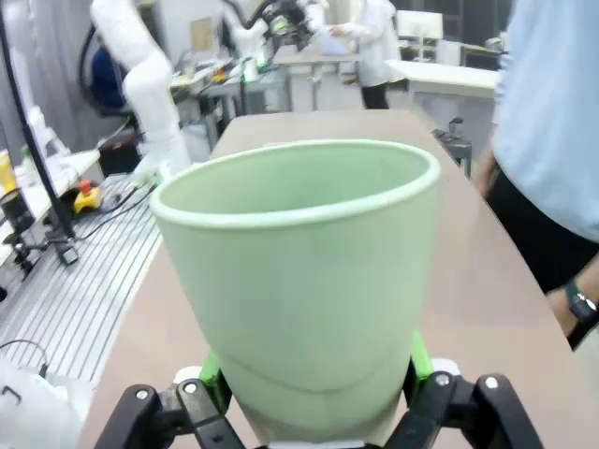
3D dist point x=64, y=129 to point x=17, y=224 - 3185 millimeters
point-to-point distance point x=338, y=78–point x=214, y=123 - 3276 millimeters
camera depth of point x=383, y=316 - 77 millimeters
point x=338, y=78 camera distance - 5102 millimeters
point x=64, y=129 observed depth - 2989 millimeters
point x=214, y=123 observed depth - 2586 millimeters
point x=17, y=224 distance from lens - 670 millimeters
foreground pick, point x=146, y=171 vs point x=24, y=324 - point x=24, y=324
